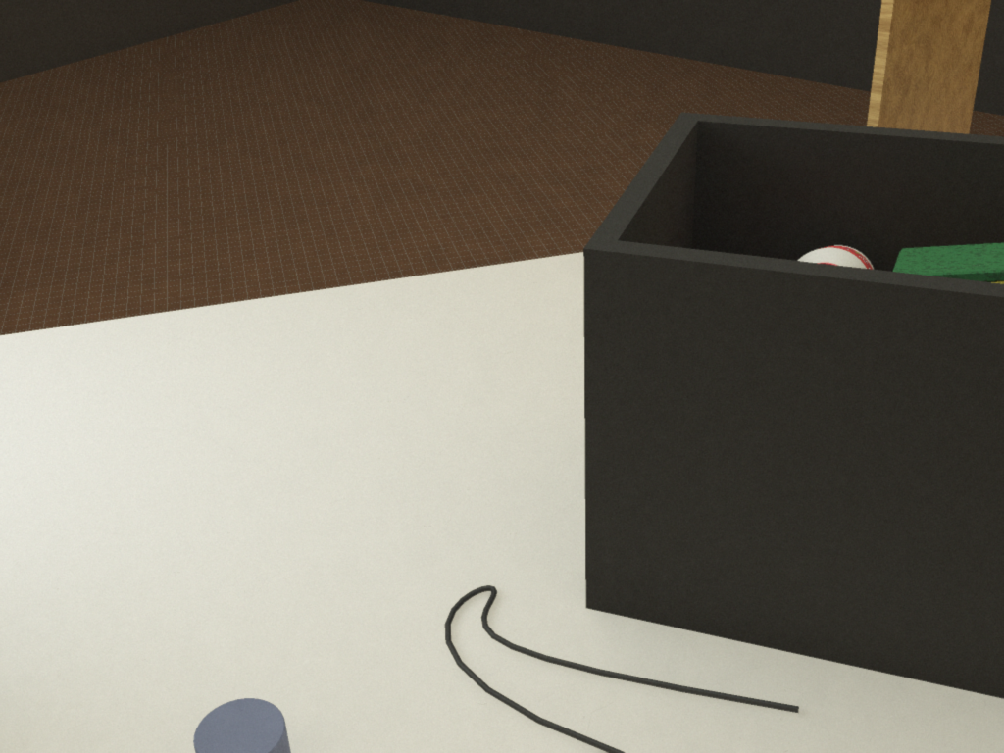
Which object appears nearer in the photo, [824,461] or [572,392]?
[824,461]

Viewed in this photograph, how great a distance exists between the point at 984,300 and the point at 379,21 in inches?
163.90

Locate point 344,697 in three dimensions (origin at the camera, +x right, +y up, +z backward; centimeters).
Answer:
(-8.1, -16.6, -60.9)

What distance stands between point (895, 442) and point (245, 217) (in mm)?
2466

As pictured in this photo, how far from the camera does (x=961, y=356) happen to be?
1.667 feet

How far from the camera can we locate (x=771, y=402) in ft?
1.812

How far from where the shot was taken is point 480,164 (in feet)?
10.094

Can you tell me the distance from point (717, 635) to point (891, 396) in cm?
17.8

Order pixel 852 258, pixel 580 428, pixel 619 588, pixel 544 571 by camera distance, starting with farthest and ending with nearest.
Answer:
pixel 580 428, pixel 544 571, pixel 619 588, pixel 852 258

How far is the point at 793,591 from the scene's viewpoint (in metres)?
0.603

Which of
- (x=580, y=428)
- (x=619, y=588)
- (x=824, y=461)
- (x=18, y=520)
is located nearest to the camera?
(x=824, y=461)

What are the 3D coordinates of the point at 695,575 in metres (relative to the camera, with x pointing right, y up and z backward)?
(0.102, -0.104, -0.620)

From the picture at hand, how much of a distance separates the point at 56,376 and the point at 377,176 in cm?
218.2

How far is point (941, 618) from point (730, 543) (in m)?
0.107

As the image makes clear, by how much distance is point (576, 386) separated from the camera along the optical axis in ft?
2.829

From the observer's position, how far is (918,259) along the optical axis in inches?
23.45

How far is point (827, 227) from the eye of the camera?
2.286 feet

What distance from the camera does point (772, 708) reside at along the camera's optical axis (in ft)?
1.935

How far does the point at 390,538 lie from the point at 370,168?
246.7cm

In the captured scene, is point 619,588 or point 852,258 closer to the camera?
point 852,258

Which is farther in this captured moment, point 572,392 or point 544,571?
point 572,392

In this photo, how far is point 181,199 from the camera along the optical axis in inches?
116.18

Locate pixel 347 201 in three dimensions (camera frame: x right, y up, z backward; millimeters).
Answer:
(-379, 429, -2895)
